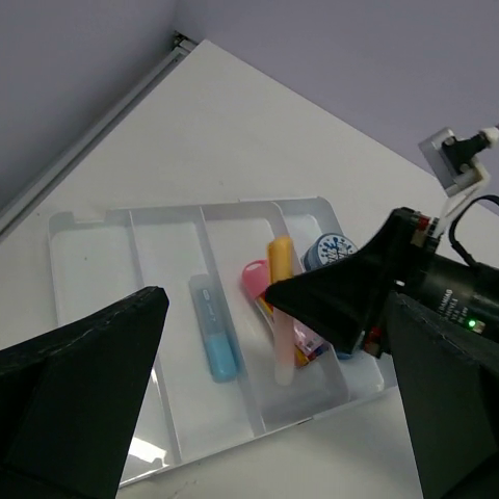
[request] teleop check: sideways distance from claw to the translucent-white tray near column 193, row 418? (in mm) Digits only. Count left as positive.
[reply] 88
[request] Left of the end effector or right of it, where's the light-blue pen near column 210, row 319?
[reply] left
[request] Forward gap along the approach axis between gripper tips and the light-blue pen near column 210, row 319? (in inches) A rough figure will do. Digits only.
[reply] 5
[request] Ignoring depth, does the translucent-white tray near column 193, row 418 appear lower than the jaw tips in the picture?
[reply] yes
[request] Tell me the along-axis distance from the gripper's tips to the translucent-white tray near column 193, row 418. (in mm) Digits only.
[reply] 44
